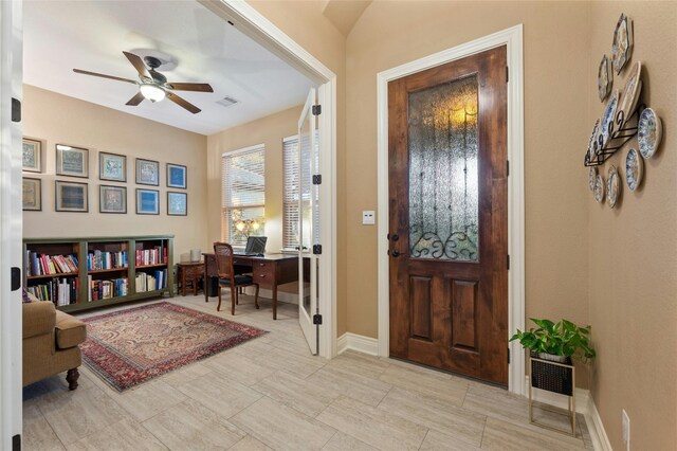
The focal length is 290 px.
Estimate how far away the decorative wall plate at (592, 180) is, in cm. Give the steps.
Opposite edges: (593, 166), (591, 190)
Actual size: about 13.8 cm
Apparent size = sqrt((593 - 591)^2 + (190 - 166)^2) = 24 px
Depth = focal length * actual size / apparent size = 290 * 13.8 / 24 = 166.8 cm
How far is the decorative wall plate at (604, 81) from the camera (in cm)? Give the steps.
Opposite edges: (604, 54), (604, 101)
Actual size: about 23.1 cm
Apparent size = 101 - 54 = 47 px
Depth = focal length * actual size / apparent size = 290 * 23.1 / 47 = 142.5 cm
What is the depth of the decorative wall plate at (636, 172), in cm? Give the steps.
Opposite edges: (634, 148), (634, 191)
Actual size: about 16.3 cm
Apparent size = 191 - 148 = 43 px
Depth = focal length * actual size / apparent size = 290 * 16.3 / 43 = 109.9 cm
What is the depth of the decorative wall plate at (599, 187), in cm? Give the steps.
Opposite edges: (599, 174), (599, 203)
Actual size: about 15.4 cm
Apparent size = 203 - 174 = 29 px
Depth = focal length * actual size / apparent size = 290 * 15.4 / 29 = 154.0 cm
